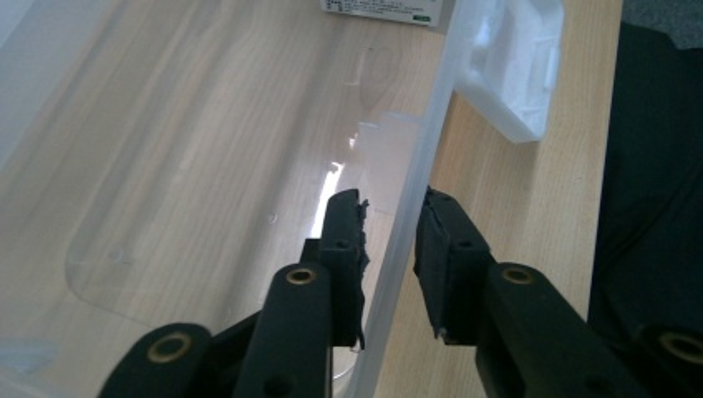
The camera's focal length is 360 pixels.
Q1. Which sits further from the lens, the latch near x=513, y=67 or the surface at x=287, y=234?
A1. The surface at x=287, y=234 is deeper.

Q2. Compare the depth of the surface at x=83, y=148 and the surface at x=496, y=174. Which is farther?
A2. the surface at x=83, y=148

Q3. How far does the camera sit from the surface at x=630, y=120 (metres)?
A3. Estimated at 0.266 m.

